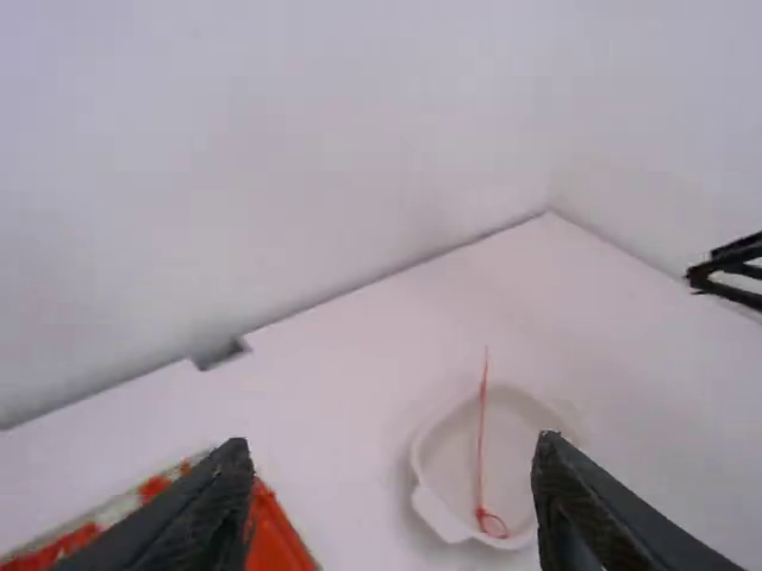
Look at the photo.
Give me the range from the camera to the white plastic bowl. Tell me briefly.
It's about 19.6in away.
